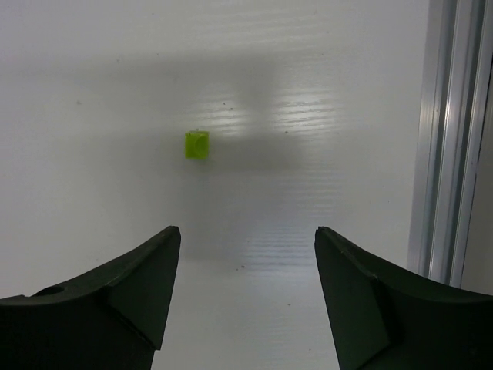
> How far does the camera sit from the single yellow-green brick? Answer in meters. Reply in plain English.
It's roughly 0.189 meters from the lens.
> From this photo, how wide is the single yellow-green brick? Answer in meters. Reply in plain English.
Roughly 0.016 meters.
